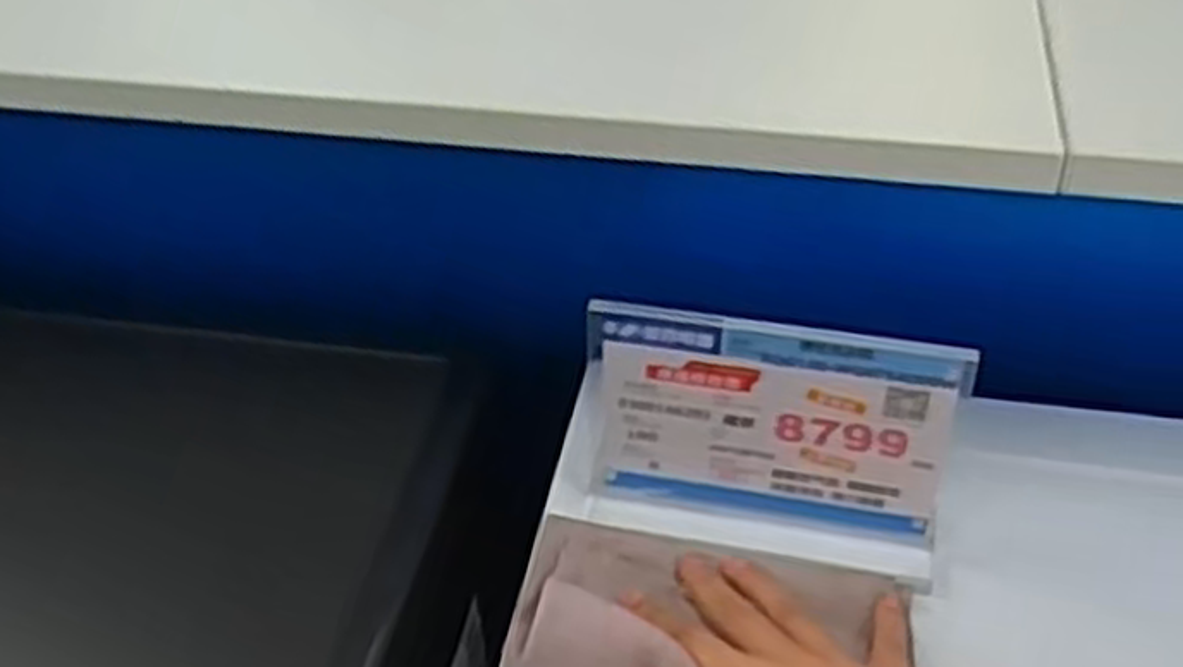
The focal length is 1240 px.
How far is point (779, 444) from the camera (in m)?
0.491
